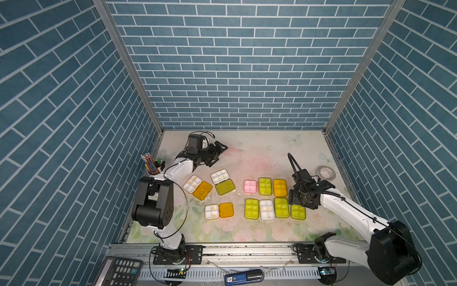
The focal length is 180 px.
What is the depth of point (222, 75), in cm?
95.8
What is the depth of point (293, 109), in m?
1.138
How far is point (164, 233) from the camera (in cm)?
53.8
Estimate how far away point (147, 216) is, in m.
0.470
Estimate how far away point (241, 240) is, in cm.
79.5
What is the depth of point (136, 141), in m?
0.992
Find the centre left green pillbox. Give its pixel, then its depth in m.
(224, 184), 0.972 m
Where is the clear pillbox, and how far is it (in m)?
(266, 206), 0.880 m
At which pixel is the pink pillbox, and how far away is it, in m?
(249, 186), 0.949 m
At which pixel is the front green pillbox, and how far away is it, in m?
(251, 205), 0.882 m
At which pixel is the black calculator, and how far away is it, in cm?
(112, 267), 70.2 cm
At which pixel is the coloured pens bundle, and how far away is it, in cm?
(153, 166), 89.5 cm
